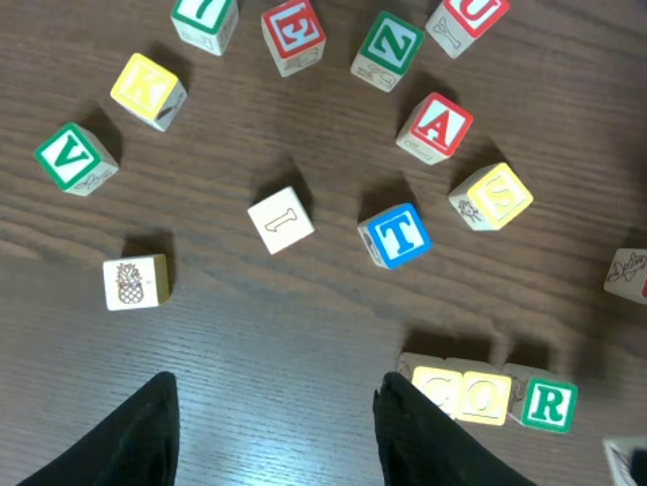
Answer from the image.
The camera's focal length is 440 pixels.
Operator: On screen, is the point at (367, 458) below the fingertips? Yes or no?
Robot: Yes.
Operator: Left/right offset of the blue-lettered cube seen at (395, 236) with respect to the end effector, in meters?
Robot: Probably 0.072m to the right.
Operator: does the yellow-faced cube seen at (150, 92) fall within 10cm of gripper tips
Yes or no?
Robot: no
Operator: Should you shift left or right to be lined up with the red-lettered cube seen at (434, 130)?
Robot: The red-lettered cube seen at (434, 130)? right.
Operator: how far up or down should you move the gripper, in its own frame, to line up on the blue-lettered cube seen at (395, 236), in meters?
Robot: Shift 0.038m down.
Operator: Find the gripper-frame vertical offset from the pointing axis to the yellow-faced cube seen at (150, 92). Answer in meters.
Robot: It's 0.039m up in the gripper's frame.
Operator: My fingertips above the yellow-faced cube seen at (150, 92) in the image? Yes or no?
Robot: No.
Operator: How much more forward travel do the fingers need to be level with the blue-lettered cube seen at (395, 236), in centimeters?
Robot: 16.3cm in the pointing direction.
